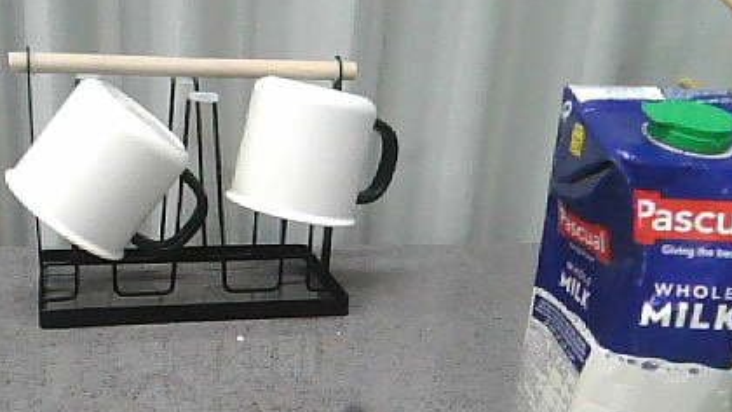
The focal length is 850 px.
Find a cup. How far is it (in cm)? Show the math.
Pixel: (305, 140)
Edge pixels: (301, 220), (333, 90)
Span in the image = √((333 - 301)² + (220 - 90)²) = 134 px
Actual span ≈ 8.7 cm
Depth = focal length × actual span / span in the image = 850 × 8.7 / 134 = 55.2 cm
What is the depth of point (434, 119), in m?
0.788
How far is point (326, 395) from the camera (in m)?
0.530
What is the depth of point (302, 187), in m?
0.568
